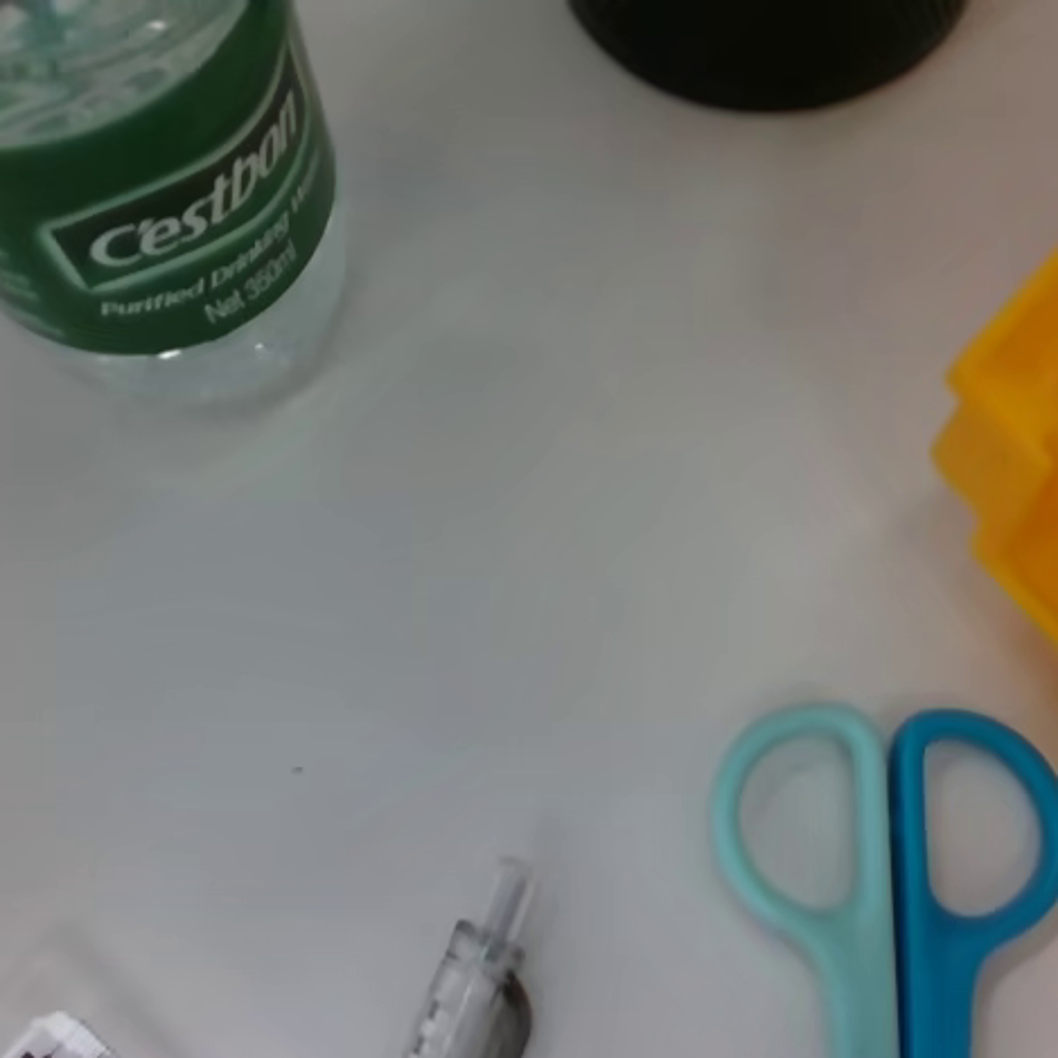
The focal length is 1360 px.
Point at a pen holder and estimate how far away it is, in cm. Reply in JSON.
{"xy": [732, 55], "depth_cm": 24.1}
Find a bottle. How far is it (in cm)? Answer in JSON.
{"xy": [120, 159], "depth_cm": 16.7}
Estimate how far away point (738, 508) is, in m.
0.229
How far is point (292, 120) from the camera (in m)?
0.188
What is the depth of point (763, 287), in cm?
24.2
